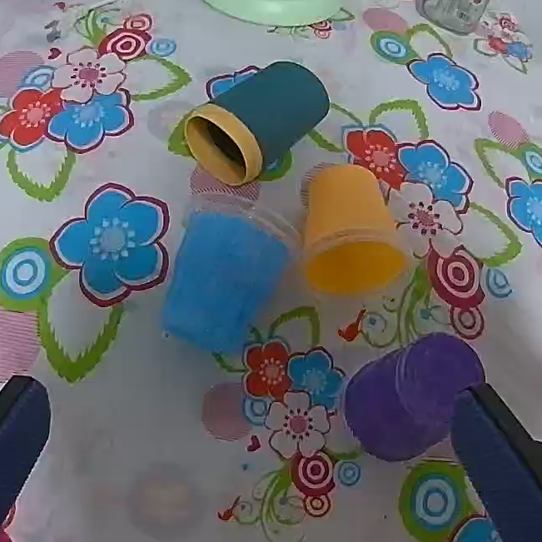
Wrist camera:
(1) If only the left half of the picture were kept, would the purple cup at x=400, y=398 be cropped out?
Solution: yes
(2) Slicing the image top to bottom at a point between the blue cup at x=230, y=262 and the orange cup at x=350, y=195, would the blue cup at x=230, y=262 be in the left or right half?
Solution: left
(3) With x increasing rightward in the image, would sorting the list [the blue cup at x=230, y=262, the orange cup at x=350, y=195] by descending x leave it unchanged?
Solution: no
